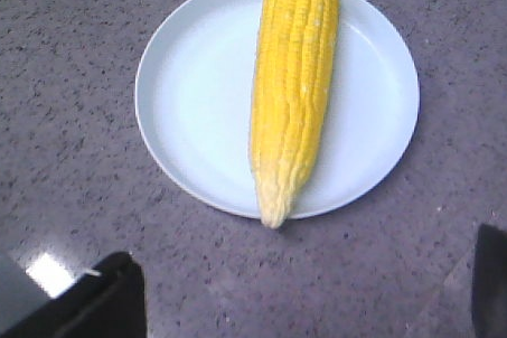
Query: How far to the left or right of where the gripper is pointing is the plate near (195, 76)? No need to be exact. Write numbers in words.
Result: Eight centimetres left.
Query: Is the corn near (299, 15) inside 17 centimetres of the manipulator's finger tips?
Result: Nope.
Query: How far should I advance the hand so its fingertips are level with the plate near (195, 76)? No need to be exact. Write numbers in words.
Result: Twenty-seven centimetres.
